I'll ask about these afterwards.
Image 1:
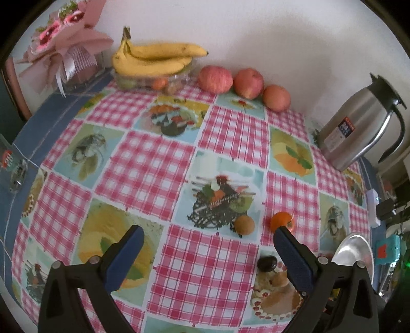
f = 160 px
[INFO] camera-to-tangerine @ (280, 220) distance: 0.186 meters.
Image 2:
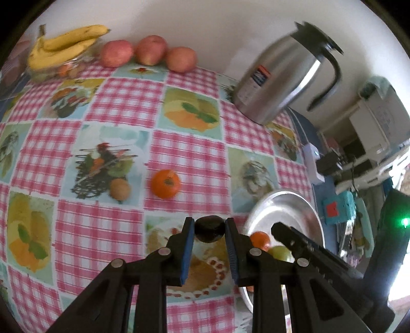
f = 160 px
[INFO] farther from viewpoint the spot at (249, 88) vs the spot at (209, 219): The spot at (249, 88).
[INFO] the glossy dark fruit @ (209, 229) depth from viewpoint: 0.123 meters.
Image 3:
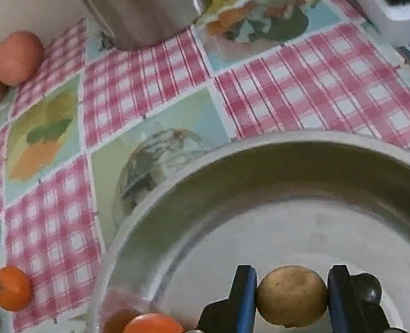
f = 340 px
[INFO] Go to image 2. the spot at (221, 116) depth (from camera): 0.291 meters.
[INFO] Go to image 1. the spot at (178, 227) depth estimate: 0.190 meters.
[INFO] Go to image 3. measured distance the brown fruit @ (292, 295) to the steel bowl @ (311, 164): 0.087 meters.
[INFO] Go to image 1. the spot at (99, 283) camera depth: 0.047 meters.
